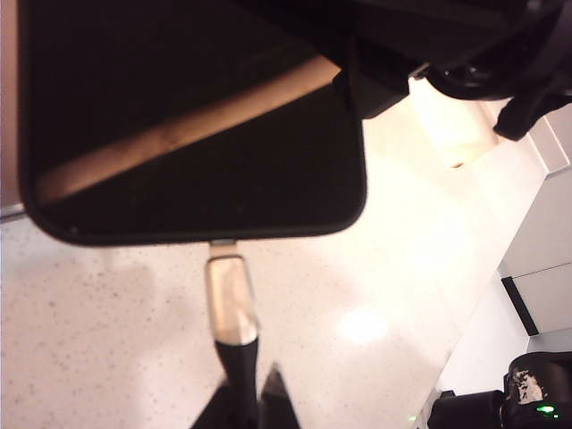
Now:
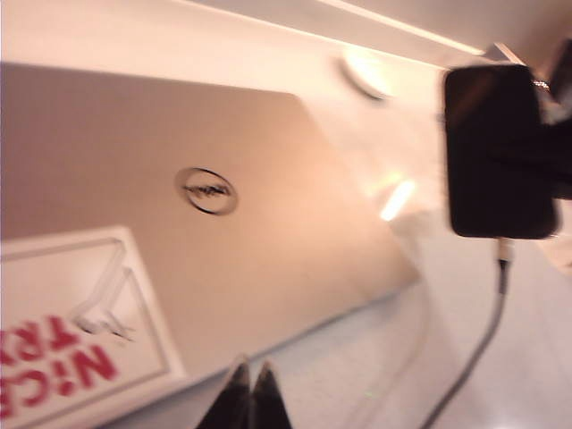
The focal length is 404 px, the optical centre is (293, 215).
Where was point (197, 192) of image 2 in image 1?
out of view
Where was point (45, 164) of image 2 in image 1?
out of view
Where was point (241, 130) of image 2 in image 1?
out of view
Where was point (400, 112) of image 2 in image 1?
out of view
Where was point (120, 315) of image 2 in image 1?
out of view
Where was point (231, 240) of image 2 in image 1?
out of view
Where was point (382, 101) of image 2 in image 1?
out of view
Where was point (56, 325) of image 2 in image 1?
out of view
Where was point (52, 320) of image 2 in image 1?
out of view
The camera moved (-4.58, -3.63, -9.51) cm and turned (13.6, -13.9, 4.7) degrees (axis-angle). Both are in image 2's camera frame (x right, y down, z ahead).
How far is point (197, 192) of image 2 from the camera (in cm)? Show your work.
Same point in image 1: out of view, so can't triangulate
Depth ~ 27.8 cm
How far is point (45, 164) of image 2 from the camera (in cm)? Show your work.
Same point in image 1: out of view, so can't triangulate
Depth ~ 23.2 cm
